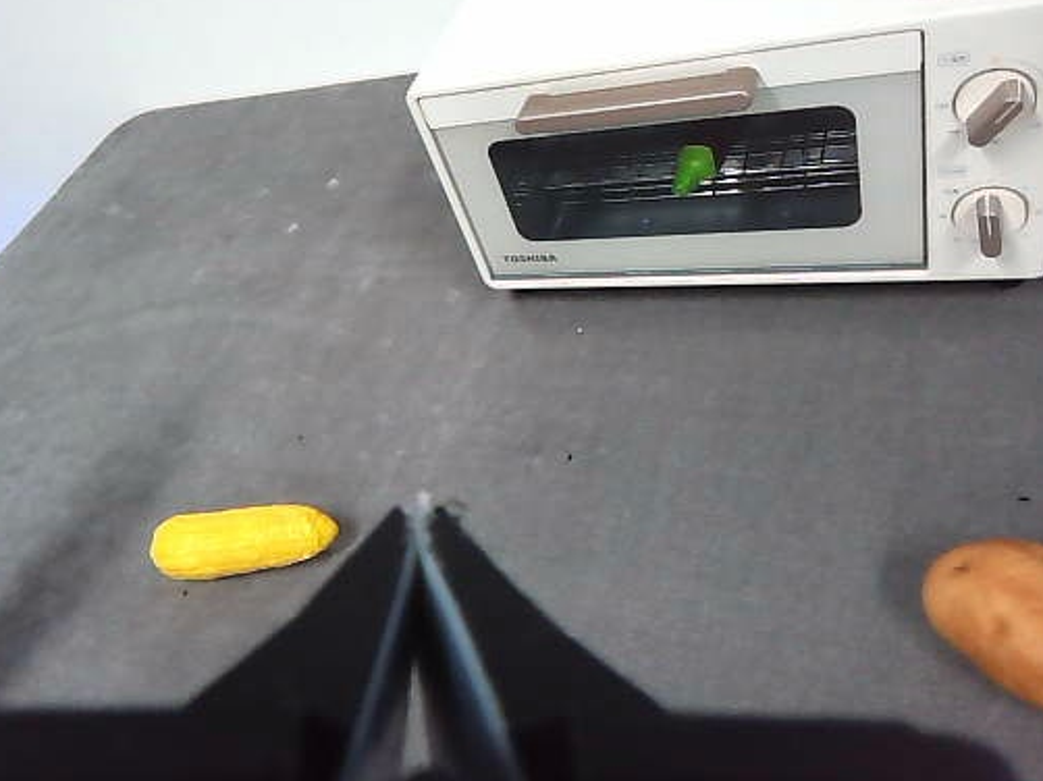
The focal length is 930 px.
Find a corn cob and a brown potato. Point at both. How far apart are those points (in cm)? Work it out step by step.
Corn cob: at (242, 541), depth ≈ 61.1 cm
Brown potato: at (1006, 624), depth ≈ 40.6 cm
Offset across the image ≈ 37.0 cm
Depth offset = 61.1 - 40.6 = 20.5 cm
Total distance = √(offset across the image² + depth offset²) = √(37.0² + 20.5²) = 42.3 cm
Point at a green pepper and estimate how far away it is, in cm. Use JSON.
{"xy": [694, 169], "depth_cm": 58.3}
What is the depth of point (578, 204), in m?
0.633
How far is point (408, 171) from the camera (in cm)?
91.3
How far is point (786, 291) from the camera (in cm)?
64.1
